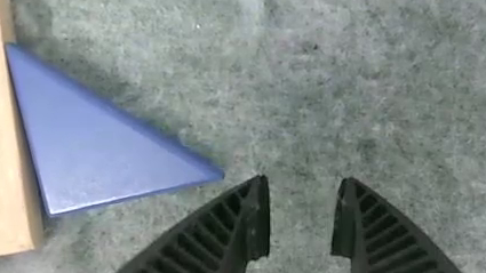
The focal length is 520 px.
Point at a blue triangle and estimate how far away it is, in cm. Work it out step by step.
Pixel: (95, 153)
Endpoints: (51, 215), (116, 107)
Apparent size = √((116 - 51)² + (215 - 107)²) = 126 px
True size ≈ 3.3 cm
Distance from the camera = focal length · true size / apparent size = 520 · 3.3 / 126 = 13.6 cm
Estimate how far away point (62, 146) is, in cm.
13.9
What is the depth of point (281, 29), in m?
0.153
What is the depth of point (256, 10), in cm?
15.2
